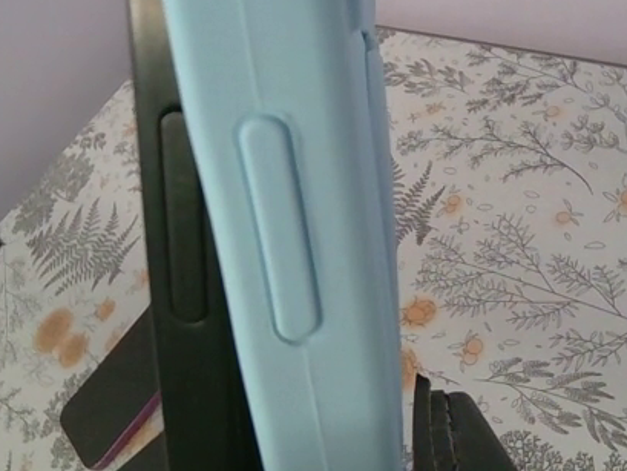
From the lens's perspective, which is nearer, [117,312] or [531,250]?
[531,250]

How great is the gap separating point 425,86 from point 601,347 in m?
0.261

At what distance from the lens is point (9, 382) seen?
23.00 inches

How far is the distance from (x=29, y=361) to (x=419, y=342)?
13.96 inches

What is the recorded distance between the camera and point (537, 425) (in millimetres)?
79

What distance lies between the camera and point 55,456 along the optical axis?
0.510m

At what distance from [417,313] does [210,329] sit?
367 millimetres

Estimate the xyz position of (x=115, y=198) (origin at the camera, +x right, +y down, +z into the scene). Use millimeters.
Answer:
(-187, -36, 653)

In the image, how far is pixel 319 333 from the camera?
51 mm

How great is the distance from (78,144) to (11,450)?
1.105 feet

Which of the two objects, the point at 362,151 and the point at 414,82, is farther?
the point at 414,82

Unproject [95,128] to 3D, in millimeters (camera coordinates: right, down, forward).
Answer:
(-237, -119, 749)

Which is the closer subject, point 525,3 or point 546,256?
point 546,256

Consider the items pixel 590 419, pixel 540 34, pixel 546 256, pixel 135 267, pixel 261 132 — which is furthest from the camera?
pixel 135 267

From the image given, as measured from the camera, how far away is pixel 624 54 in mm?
428

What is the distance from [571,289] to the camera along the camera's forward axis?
36.8cm

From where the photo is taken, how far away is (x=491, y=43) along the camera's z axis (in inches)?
20.09

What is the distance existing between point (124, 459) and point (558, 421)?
0.295 metres

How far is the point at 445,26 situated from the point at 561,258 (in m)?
0.247

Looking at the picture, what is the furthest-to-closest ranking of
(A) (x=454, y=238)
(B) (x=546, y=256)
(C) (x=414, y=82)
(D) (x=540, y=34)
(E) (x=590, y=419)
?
(C) (x=414, y=82)
(D) (x=540, y=34)
(A) (x=454, y=238)
(B) (x=546, y=256)
(E) (x=590, y=419)

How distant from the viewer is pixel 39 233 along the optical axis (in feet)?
2.254

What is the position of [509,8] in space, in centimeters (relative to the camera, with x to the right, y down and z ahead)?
(14.4, -16.7, 46.4)

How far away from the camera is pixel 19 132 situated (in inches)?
30.53
